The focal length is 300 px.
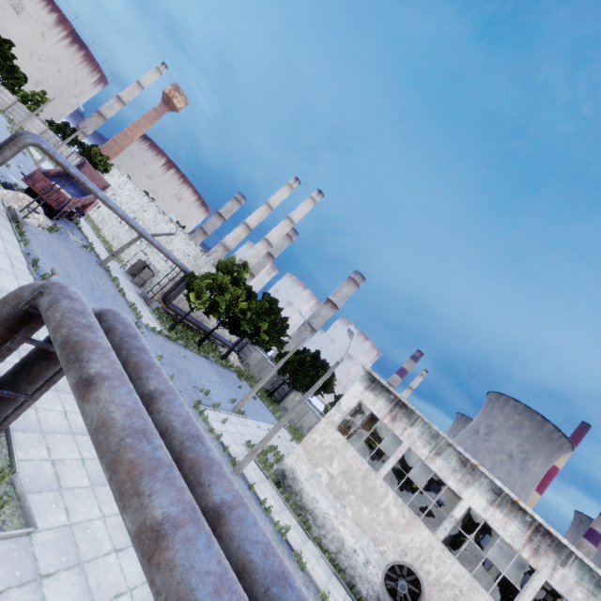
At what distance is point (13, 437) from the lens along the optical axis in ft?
26.8

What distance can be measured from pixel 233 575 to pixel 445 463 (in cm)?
1959

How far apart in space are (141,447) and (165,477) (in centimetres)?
41

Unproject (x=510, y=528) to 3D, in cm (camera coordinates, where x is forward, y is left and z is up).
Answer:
(1614, -1127, -1223)

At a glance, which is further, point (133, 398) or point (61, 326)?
point (61, 326)

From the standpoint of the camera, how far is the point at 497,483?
55.0 feet

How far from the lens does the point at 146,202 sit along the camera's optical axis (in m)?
40.3

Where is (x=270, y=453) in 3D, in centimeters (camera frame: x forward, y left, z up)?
(2456, 242, -1247)

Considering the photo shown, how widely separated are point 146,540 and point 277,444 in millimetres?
27768

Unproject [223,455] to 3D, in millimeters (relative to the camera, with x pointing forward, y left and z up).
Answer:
(17438, 4496, -9018)

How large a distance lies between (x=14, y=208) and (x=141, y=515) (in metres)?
26.7

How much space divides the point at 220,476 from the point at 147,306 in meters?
30.0

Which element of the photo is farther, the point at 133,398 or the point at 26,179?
the point at 26,179

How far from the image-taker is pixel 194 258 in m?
33.8

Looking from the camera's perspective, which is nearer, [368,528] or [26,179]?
[368,528]

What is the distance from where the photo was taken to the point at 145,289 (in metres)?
33.2

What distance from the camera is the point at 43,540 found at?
22.8 feet

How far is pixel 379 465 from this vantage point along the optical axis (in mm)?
21578

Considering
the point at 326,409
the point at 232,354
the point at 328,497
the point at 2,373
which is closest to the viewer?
the point at 2,373

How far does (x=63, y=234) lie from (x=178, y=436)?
3097cm

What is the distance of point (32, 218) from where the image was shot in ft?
75.2

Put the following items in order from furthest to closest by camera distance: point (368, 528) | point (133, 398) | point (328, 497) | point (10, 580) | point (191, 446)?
point (328, 497) > point (368, 528) > point (10, 580) > point (191, 446) > point (133, 398)

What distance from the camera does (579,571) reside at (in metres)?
14.8
